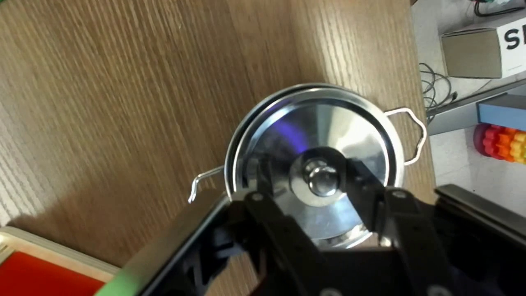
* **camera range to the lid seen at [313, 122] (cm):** 16.9
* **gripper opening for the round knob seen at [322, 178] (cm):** 1.6
